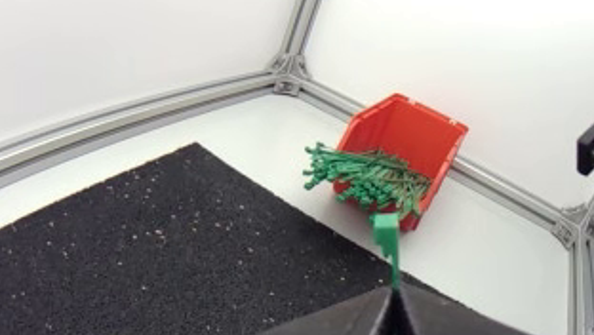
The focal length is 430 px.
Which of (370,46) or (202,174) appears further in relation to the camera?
(370,46)

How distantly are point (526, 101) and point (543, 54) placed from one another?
9.7cm

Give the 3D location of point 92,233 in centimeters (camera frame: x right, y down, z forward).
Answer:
(-22.2, 6.6, 42.3)

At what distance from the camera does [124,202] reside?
1.571 ft

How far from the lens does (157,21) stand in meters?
0.612

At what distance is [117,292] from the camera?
0.369 meters

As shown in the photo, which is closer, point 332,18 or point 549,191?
point 549,191

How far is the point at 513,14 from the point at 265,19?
47.4 centimetres

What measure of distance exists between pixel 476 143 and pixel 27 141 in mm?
766

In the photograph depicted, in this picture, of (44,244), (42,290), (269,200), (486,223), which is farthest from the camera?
(486,223)

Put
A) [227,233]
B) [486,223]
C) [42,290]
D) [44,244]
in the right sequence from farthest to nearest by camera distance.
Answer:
[486,223], [227,233], [44,244], [42,290]

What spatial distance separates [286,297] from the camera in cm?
42.4

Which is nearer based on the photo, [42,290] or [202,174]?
[42,290]

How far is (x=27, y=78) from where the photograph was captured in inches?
18.33

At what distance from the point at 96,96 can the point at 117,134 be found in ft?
0.213

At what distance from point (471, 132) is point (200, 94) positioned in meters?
0.512

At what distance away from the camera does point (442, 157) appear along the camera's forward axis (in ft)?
2.291

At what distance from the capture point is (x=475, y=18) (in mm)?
717

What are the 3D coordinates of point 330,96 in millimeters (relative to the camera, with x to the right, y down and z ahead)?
(68, -150, 900)

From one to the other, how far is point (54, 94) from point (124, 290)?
304mm

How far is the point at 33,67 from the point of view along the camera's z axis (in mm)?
466

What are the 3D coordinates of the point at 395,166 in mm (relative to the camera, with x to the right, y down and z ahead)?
(150, -2, 650)

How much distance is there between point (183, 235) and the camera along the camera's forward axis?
461mm
